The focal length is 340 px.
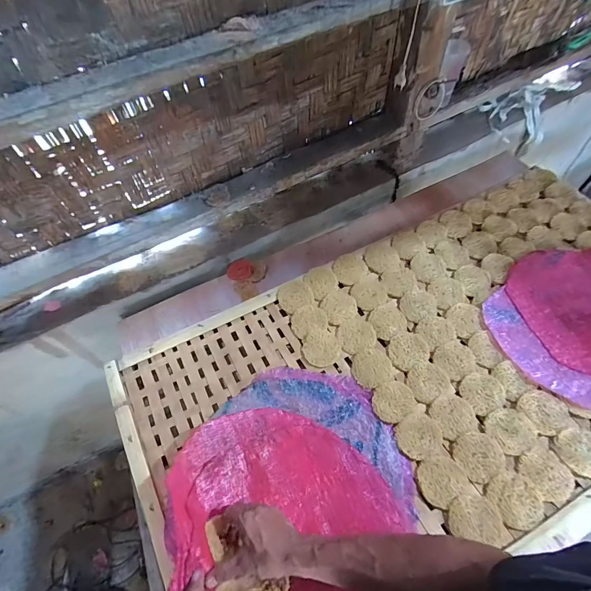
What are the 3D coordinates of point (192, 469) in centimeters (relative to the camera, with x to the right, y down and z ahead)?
(-17.0, 28.6, 55.5)

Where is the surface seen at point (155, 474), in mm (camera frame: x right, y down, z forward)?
(-248, 316, 598)

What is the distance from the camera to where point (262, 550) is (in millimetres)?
448

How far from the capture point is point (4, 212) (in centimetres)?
64.1

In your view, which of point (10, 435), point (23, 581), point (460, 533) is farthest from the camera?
point (23, 581)

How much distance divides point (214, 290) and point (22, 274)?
39.1cm

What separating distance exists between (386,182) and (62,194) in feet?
2.44

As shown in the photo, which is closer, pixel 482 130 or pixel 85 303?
pixel 85 303

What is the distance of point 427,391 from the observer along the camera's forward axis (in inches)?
25.30

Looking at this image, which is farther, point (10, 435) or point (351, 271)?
point (10, 435)

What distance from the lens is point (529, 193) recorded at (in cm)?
83.3

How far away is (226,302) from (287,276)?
0.16 metres

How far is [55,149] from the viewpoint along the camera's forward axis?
58.8 centimetres

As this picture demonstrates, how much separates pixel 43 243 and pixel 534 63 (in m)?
1.35

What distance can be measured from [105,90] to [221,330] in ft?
1.52

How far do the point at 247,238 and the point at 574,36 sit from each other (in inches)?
42.38

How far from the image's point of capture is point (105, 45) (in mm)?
532

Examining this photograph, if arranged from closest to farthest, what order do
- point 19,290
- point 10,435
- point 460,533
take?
point 460,533 → point 19,290 → point 10,435

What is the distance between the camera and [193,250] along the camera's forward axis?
0.84 meters

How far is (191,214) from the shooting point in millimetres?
772

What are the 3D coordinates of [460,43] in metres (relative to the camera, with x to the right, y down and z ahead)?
(0.399, -0.610, 0.818)

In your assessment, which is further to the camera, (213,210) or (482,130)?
(482,130)

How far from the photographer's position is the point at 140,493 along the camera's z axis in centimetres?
57.2
